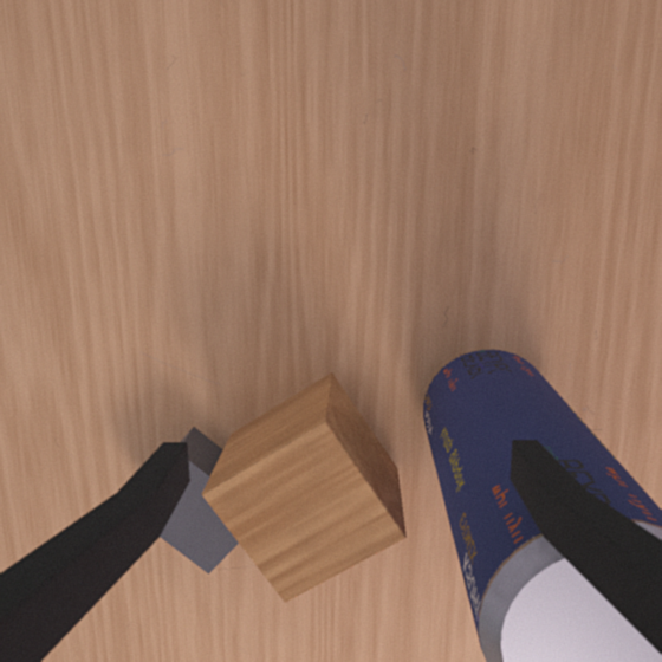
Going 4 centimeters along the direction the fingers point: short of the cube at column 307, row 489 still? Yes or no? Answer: yes
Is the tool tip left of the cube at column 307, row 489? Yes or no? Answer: no
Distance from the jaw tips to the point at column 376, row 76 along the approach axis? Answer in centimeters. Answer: It's 11.5 centimeters.
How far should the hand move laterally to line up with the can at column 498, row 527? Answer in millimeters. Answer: Close to 35 millimeters to the right.
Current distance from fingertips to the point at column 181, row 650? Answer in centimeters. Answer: 21.9 centimeters from the fingertips.
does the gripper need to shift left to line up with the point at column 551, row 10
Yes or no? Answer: no
